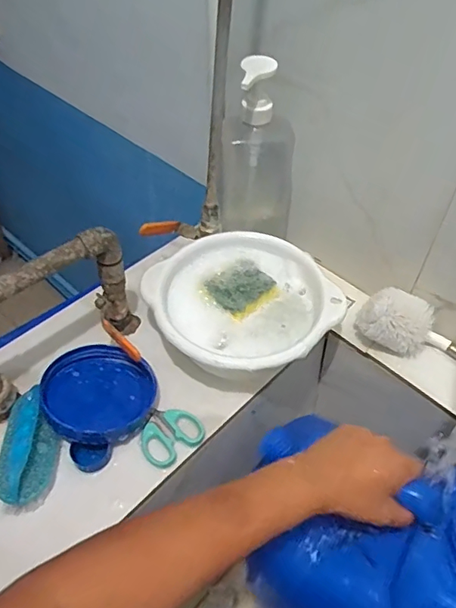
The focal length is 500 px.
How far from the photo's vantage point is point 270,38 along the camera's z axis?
582mm

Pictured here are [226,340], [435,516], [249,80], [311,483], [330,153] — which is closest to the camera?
[311,483]

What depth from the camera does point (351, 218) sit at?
640 mm

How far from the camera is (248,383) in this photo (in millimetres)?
590

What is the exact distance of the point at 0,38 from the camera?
120.1 cm

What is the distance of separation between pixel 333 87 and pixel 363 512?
46.9cm

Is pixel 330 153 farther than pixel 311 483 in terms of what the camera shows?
Yes

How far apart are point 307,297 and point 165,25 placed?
855 millimetres

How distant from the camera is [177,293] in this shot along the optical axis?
0.598 m

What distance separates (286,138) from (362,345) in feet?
0.905

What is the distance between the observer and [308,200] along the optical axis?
2.213ft

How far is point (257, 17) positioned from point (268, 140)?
14.1 cm

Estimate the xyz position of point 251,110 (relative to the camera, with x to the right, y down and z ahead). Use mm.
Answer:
(27, -220, 556)

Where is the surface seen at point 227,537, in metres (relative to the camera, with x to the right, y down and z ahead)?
(0.000, 0.169, 0.366)

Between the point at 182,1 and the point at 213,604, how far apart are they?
1196 mm

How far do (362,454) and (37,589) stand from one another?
268mm

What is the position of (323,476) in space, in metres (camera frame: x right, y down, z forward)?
(0.078, 0.141, 0.411)

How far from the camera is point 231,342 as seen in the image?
570 mm

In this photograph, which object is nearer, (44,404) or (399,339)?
(44,404)

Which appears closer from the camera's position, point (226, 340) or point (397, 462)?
point (397, 462)

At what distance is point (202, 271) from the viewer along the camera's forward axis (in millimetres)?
625

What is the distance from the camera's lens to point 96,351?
23.38 inches

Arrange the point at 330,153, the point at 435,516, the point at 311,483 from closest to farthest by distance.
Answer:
1. the point at 311,483
2. the point at 435,516
3. the point at 330,153
